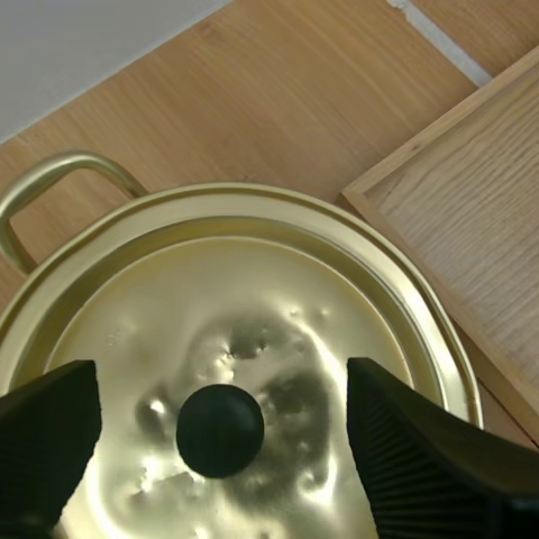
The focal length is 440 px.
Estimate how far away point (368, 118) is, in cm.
25.8
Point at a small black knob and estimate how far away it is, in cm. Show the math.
Pixel: (219, 431)
Opposite edges: (220, 384), (220, 477)
Apparent span = 477 - 384 = 93 px
True span ≈ 2.7 cm
Depth = focal length × true span / apparent span = 440 × 2.7 / 93 = 12.8 cm
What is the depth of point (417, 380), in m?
0.154
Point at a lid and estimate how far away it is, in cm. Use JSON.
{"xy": [252, 289], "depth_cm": 16.0}
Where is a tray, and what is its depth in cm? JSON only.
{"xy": [499, 199], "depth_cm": 23.8}
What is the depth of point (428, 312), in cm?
15.5
